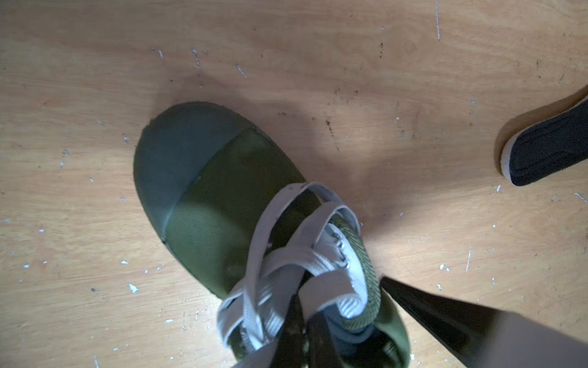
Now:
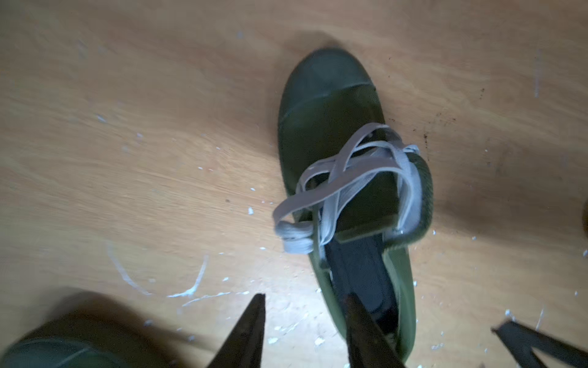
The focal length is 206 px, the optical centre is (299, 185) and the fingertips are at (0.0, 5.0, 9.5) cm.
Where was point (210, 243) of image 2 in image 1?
[93, 346]
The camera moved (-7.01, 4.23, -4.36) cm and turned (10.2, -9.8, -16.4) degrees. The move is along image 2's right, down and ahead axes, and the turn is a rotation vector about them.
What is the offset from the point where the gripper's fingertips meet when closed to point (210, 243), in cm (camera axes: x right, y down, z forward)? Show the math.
Same point in image 1: (93, 346)
Lens distortion: small
Without the rotation = (93, 346) rotated by (-10.2, 9.8, 16.4) degrees = (95, 317)
Shift in x = 95 - 210 = -115 px
Pixels from centre = 95 - 299 = -204 px
Depth = (focal length * move right - pixels from centre * move ahead) / shift = (206 * (-7.01) - (-204) * (-4.36)) / (-115) = (-1444.06 - 889.44) / (-115) = -2333.5 / (-115) = 20.3 cm
Right of the camera ≈ -8.8 cm
Down from the camera ≈ 5.4 cm
From the fingertips = (right, down, depth) - fingertips = (-8.8, 5.4, 20.3) - (0.0, 5.0, 9.5) = (-8.8, 0.4, 10.8) cm
Between the fingers? no
